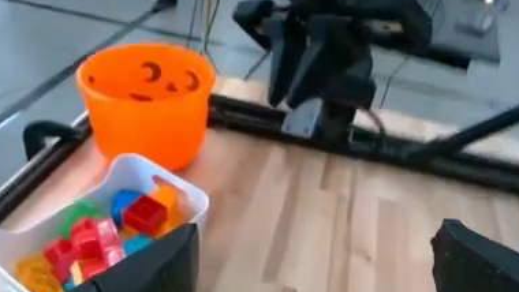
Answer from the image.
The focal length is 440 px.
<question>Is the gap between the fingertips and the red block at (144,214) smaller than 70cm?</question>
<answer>Yes.</answer>
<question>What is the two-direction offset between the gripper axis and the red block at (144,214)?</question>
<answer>14.3cm to the left / 14.7cm down.</answer>
